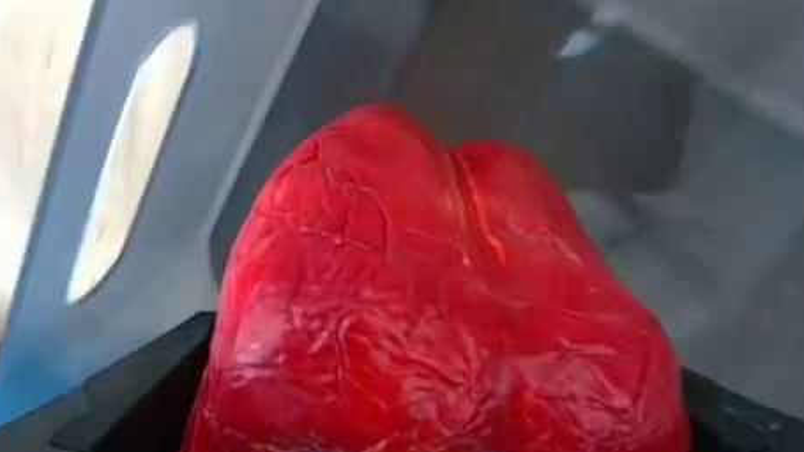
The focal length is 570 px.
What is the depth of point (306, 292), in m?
0.067
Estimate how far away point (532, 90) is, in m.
0.139
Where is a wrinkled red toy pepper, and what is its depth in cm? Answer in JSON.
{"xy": [446, 369], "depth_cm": 6.1}
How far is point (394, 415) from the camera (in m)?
0.060
